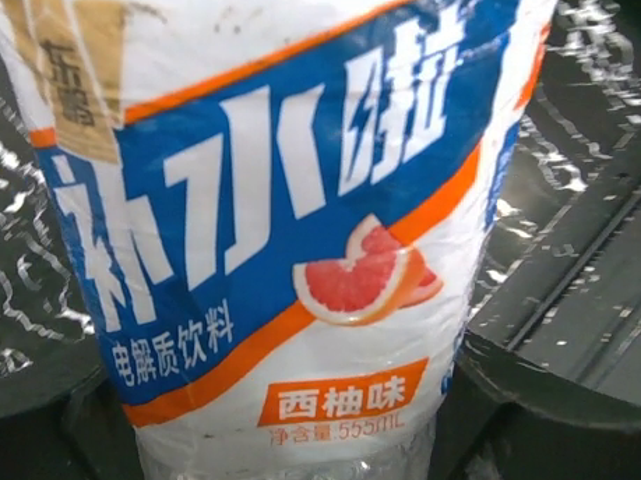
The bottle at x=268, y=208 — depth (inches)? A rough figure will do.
2in
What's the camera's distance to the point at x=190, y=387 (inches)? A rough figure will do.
3in
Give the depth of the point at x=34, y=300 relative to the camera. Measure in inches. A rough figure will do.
15in
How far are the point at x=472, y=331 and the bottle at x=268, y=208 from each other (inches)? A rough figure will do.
16in
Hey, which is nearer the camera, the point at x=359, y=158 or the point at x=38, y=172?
the point at x=359, y=158
